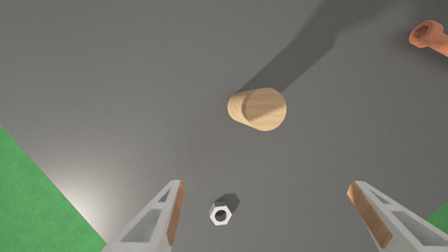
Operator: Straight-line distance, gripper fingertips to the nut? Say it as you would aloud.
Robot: one hundred twenty-four millimetres
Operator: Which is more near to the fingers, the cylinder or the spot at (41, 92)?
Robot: the cylinder
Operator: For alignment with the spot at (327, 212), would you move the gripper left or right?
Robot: right
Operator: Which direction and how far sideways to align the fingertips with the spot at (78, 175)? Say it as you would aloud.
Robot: one hundred fifty-five millimetres left
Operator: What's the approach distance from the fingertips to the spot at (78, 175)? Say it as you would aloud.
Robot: fifty-nine millimetres
